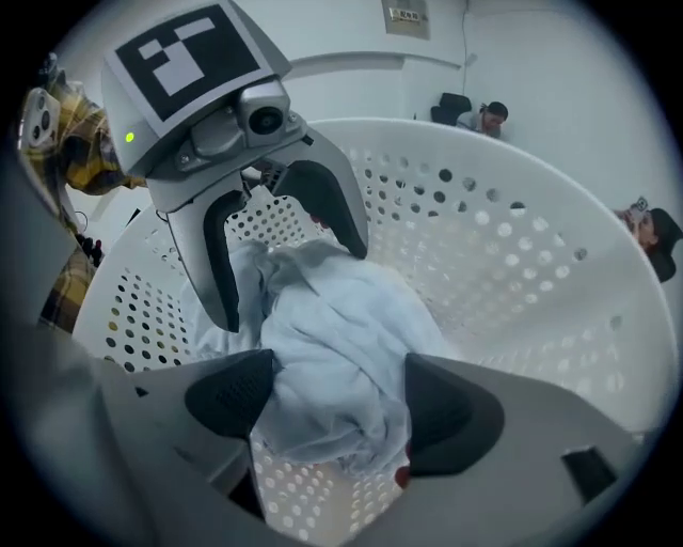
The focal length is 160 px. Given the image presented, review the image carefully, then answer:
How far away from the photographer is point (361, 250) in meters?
0.137

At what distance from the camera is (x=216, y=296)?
3.20 inches

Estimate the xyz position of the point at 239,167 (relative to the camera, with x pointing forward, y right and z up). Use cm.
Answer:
(7.2, -5.7, 5.9)

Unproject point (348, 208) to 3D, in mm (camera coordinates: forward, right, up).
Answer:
(115, 6, 47)

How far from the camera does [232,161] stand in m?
0.069

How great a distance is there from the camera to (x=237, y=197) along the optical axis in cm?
8.0

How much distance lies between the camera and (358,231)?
0.124 metres

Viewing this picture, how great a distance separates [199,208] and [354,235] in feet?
0.350

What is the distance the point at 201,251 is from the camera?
0.234 ft

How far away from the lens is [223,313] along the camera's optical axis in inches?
3.39

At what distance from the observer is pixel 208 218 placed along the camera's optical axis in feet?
0.238

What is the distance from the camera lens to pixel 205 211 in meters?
0.068

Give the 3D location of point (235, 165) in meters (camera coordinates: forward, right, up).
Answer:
(0.070, -0.059, 0.060)
